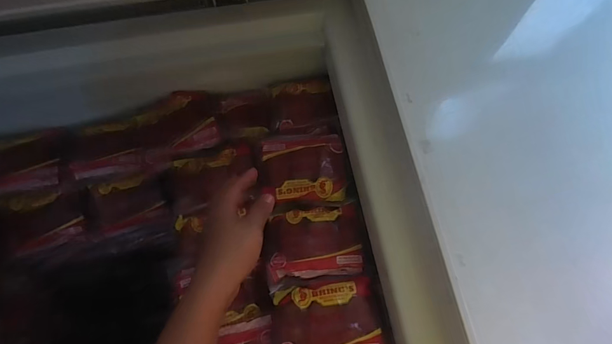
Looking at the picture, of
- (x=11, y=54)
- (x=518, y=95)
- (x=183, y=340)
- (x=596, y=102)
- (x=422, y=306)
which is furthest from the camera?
(x=11, y=54)

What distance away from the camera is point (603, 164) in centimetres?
37.5

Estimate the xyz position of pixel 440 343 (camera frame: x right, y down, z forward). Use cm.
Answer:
(14.2, 18.2, 37.6)

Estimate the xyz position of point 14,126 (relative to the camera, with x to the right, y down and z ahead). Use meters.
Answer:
(-0.495, -0.078, 0.602)

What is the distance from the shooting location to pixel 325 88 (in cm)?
54.3

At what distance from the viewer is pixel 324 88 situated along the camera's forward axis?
54.4 centimetres

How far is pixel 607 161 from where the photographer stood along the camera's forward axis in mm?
374

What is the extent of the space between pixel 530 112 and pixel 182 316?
1.610 feet

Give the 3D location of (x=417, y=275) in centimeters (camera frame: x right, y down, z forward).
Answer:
(12.4, 11.5, 39.5)

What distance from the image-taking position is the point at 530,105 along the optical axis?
19.08 inches

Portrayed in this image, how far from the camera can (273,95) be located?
556 mm

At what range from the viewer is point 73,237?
559mm

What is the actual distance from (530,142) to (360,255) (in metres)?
0.255

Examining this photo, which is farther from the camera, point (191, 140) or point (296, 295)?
point (191, 140)

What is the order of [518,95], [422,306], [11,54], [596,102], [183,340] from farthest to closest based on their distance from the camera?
[11,54]
[518,95]
[596,102]
[422,306]
[183,340]

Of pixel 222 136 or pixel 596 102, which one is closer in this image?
pixel 596 102

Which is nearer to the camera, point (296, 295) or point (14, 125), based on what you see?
point (296, 295)

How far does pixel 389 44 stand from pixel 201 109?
293mm

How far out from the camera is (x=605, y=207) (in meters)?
0.358

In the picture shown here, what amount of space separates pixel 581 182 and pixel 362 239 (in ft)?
0.810

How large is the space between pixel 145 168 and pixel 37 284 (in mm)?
293

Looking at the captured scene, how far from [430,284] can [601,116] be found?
28.0 centimetres

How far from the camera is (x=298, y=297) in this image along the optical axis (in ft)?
1.401
